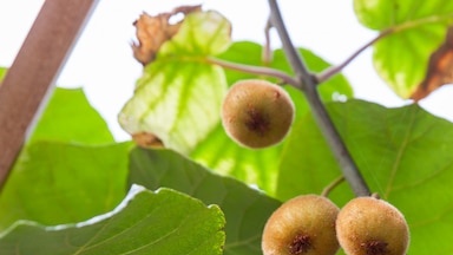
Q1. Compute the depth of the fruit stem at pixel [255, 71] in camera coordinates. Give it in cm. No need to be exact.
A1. about 91 centimeters

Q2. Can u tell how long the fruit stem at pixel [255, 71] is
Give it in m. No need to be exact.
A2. about 0.07 meters

